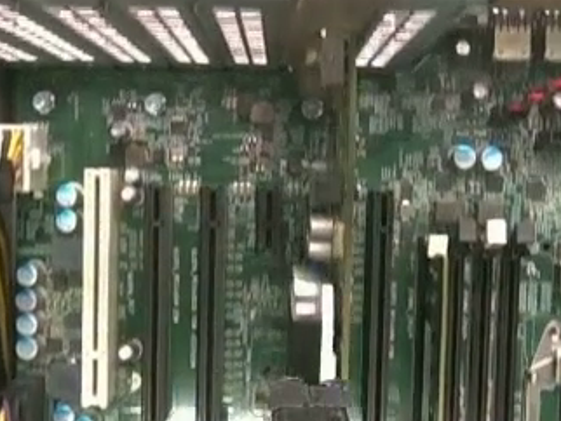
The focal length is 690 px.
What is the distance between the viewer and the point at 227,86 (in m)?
0.25

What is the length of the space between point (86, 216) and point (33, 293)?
39mm

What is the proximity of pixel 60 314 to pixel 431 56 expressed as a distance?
0.17 meters

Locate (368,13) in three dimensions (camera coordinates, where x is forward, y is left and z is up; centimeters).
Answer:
(15.9, -2.1, 4.6)

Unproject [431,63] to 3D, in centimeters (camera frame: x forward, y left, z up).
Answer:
(25.3, -5.6, 5.5)

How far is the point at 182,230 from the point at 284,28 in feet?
0.34

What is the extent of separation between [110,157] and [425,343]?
0.14 metres

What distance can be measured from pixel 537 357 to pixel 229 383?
116mm

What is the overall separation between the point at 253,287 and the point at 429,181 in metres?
0.08

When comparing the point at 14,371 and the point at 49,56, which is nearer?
the point at 49,56

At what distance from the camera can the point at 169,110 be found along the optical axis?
10.02 inches

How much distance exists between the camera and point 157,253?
252 mm

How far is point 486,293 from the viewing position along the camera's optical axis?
255 mm

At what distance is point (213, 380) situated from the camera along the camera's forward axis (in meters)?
0.26

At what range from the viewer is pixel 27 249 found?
0.26m

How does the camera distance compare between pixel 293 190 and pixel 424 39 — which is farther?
pixel 293 190

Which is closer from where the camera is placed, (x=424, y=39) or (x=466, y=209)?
(x=424, y=39)

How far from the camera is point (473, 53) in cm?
25.1

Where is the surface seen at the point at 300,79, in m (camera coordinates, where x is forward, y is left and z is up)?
(0.232, -0.007, 0.045)

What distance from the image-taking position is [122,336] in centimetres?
25.7

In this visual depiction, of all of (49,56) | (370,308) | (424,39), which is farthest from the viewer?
(370,308)

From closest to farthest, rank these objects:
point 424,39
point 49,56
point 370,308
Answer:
point 424,39
point 49,56
point 370,308

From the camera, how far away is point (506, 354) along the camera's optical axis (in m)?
0.26
